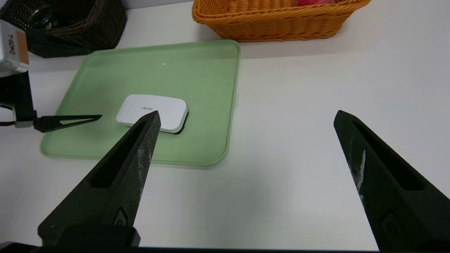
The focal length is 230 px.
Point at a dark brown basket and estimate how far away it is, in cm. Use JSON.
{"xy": [96, 17], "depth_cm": 45.4}
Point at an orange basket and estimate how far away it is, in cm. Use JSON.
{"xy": [246, 20], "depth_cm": 37.6}
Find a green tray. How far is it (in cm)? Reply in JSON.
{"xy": [185, 71], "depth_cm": 46.2}
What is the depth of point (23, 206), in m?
0.397
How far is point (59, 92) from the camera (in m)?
0.520
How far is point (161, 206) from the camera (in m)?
0.345
